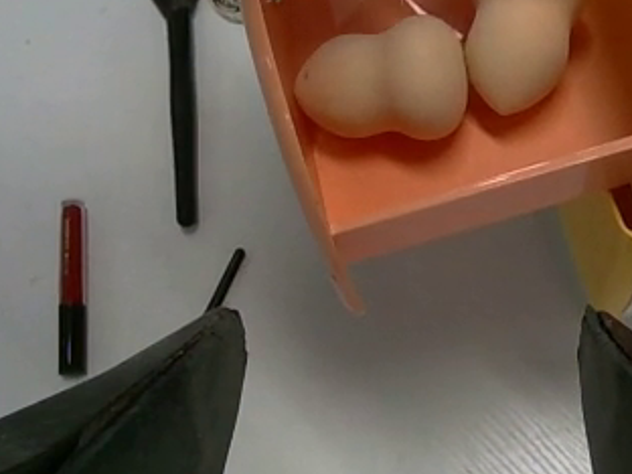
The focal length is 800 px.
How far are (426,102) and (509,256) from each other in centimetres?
20.4

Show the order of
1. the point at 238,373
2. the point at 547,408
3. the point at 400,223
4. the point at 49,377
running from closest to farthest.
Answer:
1. the point at 238,373
2. the point at 400,223
3. the point at 547,408
4. the point at 49,377

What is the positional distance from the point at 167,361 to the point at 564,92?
18.4cm

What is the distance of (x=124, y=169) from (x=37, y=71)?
0.337 feet

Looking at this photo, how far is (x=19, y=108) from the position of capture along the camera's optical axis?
0.54 metres

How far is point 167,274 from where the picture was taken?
463mm

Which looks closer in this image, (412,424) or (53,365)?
(412,424)

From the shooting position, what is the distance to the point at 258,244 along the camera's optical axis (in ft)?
1.51

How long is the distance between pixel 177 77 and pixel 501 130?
29.5cm

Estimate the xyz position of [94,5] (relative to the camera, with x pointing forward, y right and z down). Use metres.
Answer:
(0.560, -0.145, -0.155)

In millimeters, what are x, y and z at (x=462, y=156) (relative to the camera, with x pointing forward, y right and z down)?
(257, 48, -26)

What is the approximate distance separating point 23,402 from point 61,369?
2.8 centimetres

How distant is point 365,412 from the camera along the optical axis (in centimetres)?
40.6

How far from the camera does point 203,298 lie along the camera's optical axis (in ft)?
1.48

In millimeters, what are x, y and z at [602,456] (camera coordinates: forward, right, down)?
(126, 48, 37)

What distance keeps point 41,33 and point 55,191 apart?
12.4 cm

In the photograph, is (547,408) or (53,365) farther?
(53,365)

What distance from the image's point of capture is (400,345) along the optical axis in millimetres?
416

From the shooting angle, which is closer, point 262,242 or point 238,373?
point 238,373

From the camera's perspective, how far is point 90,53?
542mm

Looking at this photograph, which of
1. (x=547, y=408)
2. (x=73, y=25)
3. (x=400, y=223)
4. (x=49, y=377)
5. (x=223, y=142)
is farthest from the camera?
(x=73, y=25)

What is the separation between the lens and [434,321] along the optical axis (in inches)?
16.44

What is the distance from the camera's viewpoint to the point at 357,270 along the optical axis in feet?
1.44
